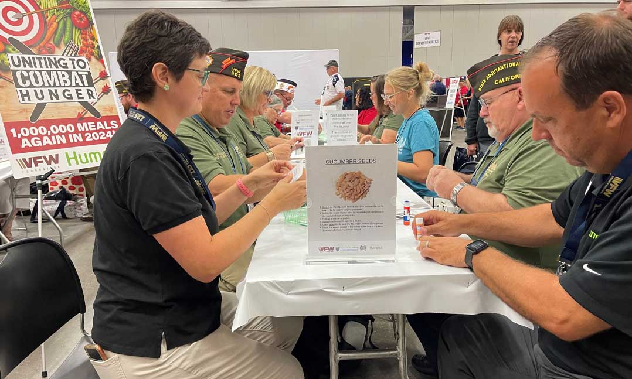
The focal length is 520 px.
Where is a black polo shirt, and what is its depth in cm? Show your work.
Position in the image: (138, 255)
Endpoints: (138, 122), (155, 355)
Size in the image = √((155 − 138)² + (355 − 122)²) = 234 px
True size ≈ 56.1 cm
Distance = focal length × true size / size in the image = 520 × 56.1 / 234 = 124.7 cm
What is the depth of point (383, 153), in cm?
130.3
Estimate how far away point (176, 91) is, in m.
1.327
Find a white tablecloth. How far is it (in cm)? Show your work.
Position in the image: (356, 281)
Endpoints: (248, 273), (531, 324)
Size in the image = √((531 − 248)² + (324 − 273)²) = 288 px
True size ≈ 73.1 cm
Distance = focal length × true size / size in the image = 520 × 73.1 / 288 = 132.0 cm
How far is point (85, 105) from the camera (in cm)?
243.4
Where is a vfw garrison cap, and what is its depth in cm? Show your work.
Position in the image: (495, 73)
Endpoints: (469, 82), (521, 61)
Size in the image = √((521 − 469)² + (82 − 61)²) = 56 px
True size ≈ 18.6 cm
Distance = focal length × true size / size in the image = 520 × 18.6 / 56 = 172.7 cm
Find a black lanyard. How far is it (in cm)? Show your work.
Position in the image: (175, 148)
Endpoints: (134, 108), (213, 209)
Size in the image = √((213 − 134)² + (209 − 108)²) = 128 px
True size ≈ 32.1 cm
Distance = focal length × true size / size in the image = 520 × 32.1 / 128 = 130.4 cm
